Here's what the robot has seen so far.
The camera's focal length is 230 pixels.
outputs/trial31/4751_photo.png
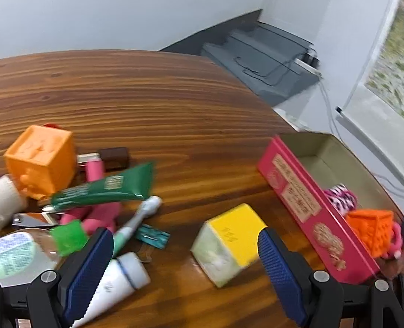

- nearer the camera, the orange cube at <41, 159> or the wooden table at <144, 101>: the orange cube
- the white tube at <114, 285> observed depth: 133 mm
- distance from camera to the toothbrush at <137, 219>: 186 mm
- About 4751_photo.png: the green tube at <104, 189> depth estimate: 143 mm
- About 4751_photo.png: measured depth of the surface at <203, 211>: 241 mm
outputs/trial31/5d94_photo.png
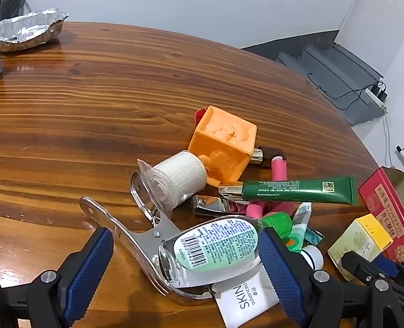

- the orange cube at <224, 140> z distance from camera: 198 mm
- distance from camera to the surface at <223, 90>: 393 mm
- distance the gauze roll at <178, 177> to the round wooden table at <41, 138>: 157 mm
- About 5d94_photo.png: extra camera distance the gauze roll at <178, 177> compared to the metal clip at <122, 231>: 35 mm
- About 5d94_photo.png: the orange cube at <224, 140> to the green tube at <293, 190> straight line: 73 mm
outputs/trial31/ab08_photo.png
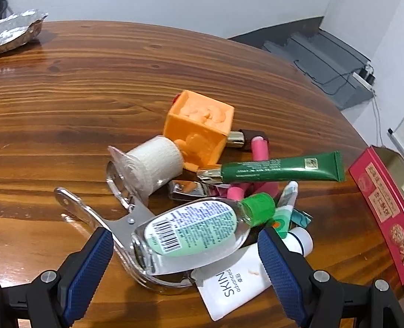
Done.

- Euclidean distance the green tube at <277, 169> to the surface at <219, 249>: 79 mm
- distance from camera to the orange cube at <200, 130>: 192 mm
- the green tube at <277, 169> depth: 173 mm
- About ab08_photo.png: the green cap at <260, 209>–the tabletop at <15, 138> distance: 245 mm
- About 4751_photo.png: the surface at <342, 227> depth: 203 mm
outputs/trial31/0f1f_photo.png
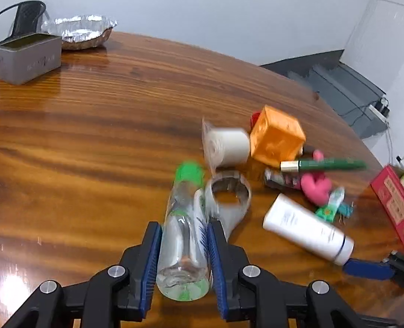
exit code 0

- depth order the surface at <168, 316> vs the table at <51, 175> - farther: the table at <51, 175>
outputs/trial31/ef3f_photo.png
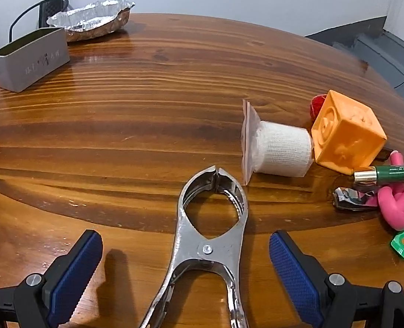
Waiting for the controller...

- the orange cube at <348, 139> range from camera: 166 mm
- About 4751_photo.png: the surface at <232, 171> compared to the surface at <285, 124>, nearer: the surface at <232, 171>
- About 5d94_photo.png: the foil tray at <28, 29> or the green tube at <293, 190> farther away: the foil tray
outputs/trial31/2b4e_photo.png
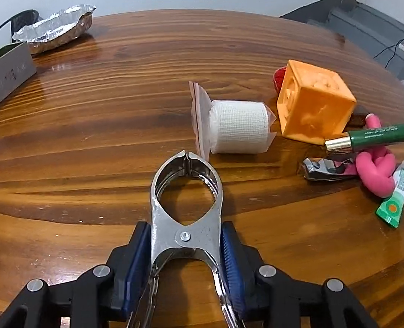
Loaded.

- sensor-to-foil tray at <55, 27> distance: 405 mm
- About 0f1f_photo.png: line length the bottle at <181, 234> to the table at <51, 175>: 143 mm
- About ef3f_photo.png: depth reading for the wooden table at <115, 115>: 204 mm
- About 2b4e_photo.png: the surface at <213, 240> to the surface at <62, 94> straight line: 237 mm
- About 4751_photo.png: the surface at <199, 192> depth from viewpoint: 261 mm
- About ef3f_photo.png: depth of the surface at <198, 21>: 484 mm
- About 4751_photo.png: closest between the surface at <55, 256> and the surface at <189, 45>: the surface at <55, 256>
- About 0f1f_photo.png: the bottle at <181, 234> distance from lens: 102 mm
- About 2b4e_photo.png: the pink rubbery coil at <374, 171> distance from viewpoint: 142 mm
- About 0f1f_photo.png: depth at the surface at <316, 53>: 1760 mm
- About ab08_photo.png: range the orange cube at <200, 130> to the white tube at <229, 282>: 124 mm
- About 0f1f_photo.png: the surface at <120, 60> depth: 409 mm
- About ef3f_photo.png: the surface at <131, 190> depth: 151 mm
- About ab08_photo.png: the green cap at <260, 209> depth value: 159 mm
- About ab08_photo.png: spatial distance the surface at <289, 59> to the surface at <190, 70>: 1585 mm
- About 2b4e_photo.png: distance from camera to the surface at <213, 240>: 106 mm
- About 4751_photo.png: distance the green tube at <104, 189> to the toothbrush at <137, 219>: 55 mm
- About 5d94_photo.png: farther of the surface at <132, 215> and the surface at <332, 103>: the surface at <332, 103>
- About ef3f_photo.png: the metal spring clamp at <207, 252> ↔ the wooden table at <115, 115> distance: 158 mm
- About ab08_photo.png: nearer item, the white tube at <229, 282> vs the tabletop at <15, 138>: the white tube
